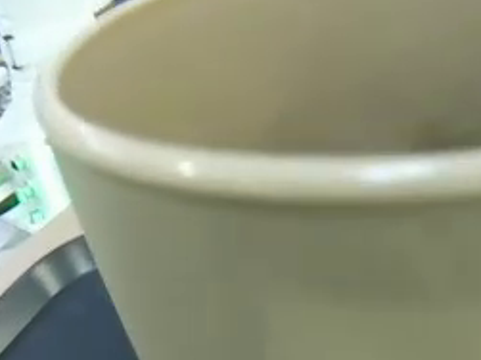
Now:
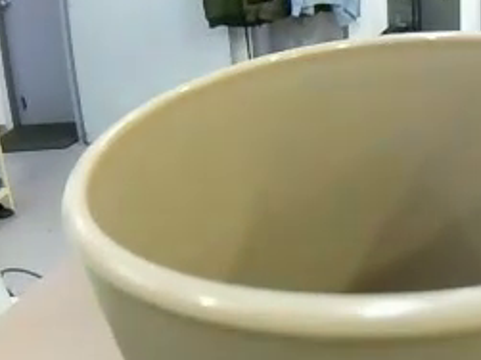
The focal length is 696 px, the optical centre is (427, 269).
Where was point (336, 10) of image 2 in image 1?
out of view
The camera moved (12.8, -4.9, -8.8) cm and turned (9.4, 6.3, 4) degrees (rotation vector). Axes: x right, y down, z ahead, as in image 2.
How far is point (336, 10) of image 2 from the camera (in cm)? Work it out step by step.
Match in image 1: out of view, so can't triangulate
Estimated depth ≈ 359.0 cm
